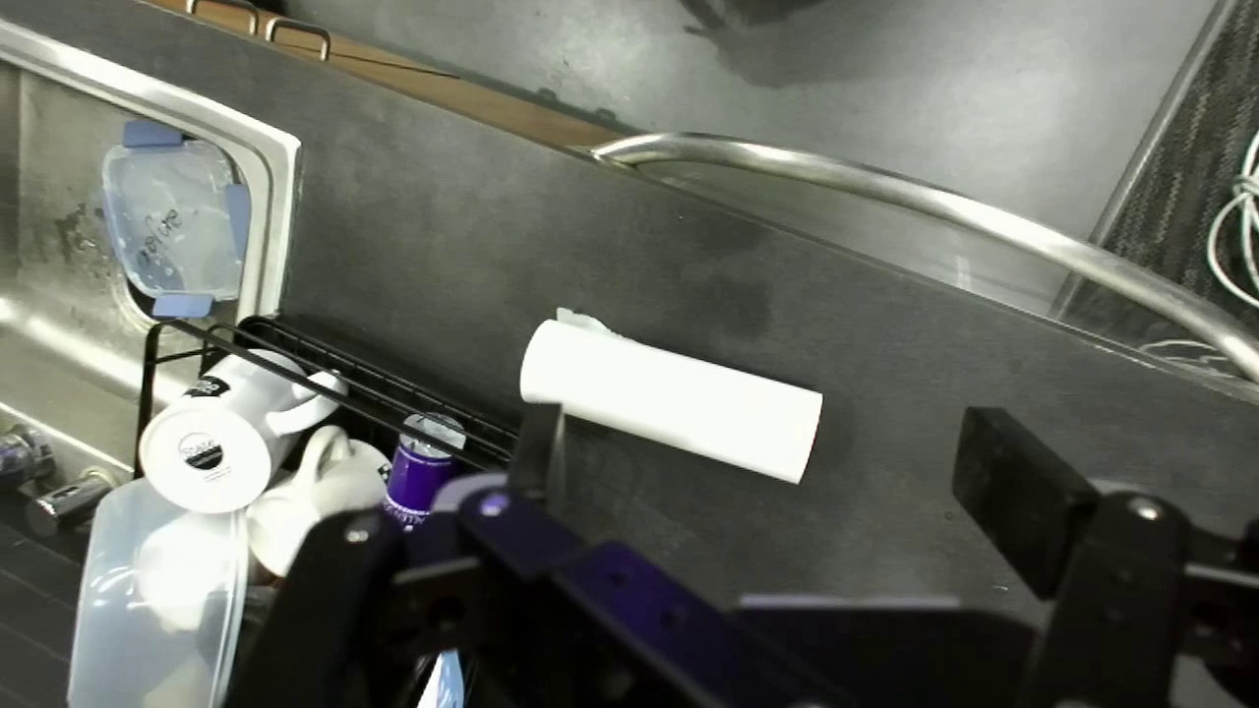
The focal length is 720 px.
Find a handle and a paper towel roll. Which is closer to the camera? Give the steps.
Handle: pixel (841, 175), depth ≈ 56.5 cm
Paper towel roll: pixel (649, 391), depth ≈ 51.0 cm
Depths: 51.0 < 56.5
Answer: paper towel roll
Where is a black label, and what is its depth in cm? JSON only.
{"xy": [211, 386], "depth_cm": 51.9}
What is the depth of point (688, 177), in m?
0.629
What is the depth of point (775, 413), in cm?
48.9
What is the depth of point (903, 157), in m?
1.274
